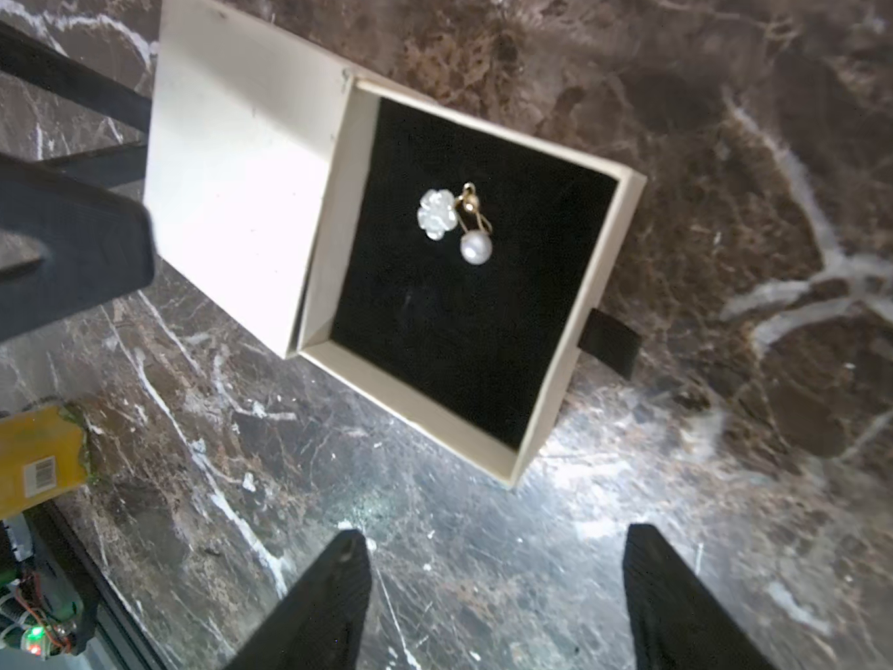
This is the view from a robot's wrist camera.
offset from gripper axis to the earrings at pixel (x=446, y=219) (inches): 0.6 left, 2.1 up
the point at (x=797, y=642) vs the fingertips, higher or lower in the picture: lower
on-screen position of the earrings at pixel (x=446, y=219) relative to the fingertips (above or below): above
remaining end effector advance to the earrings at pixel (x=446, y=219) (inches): 2.0
